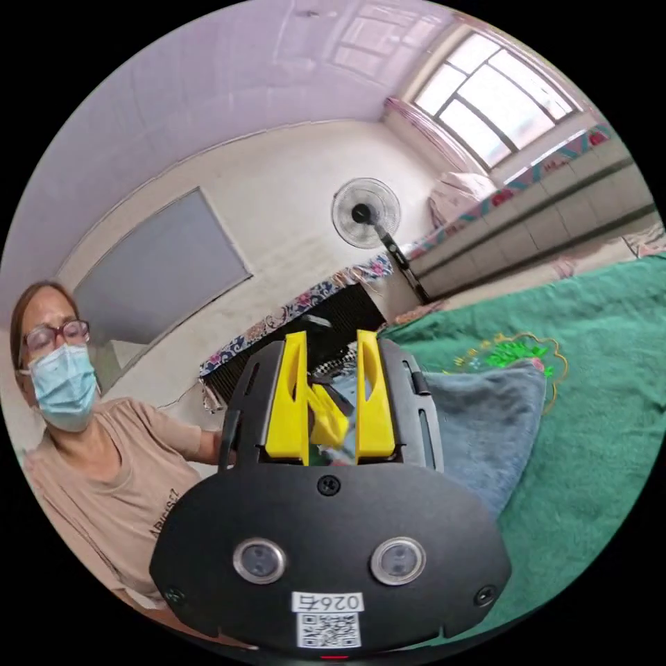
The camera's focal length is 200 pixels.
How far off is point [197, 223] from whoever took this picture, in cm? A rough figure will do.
145 centimetres.
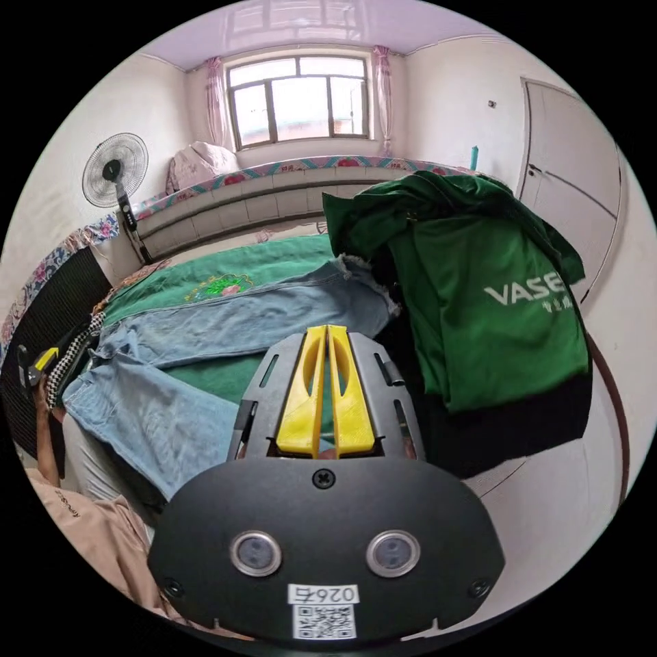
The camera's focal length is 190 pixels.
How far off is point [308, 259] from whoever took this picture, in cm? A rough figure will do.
70 centimetres.
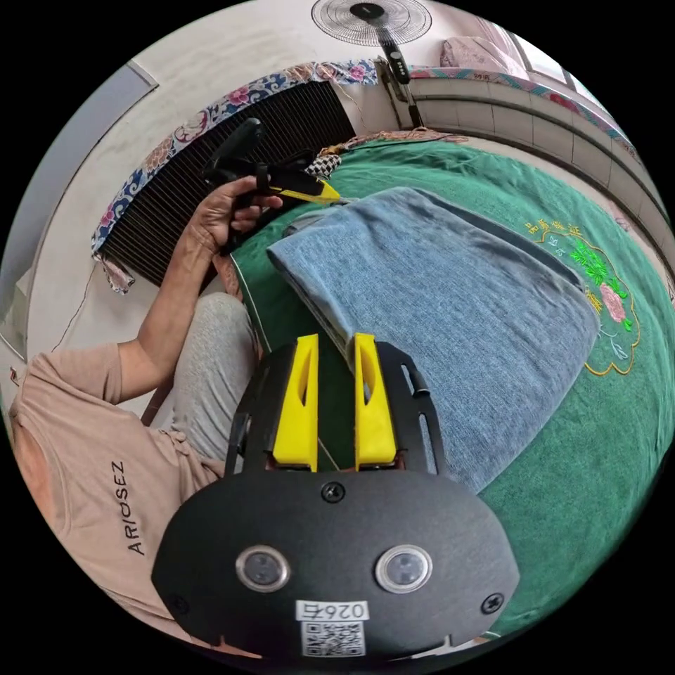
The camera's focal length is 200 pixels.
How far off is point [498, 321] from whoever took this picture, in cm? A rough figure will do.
18 centimetres.
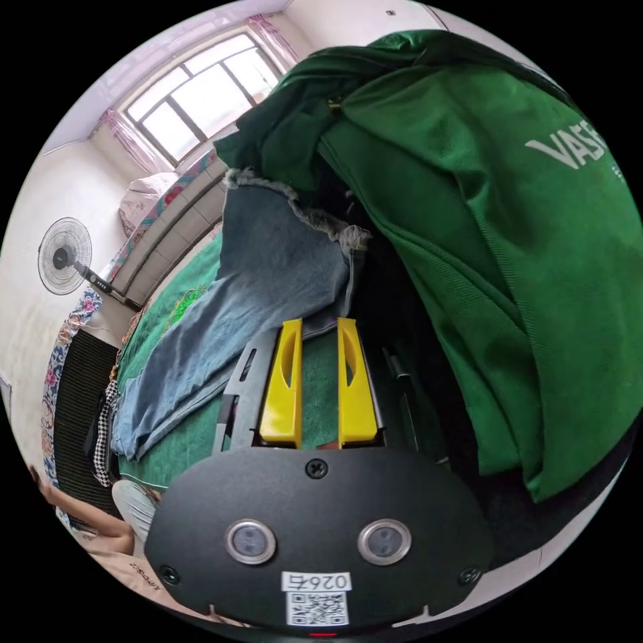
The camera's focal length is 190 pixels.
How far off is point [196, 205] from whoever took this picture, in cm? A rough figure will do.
102 centimetres.
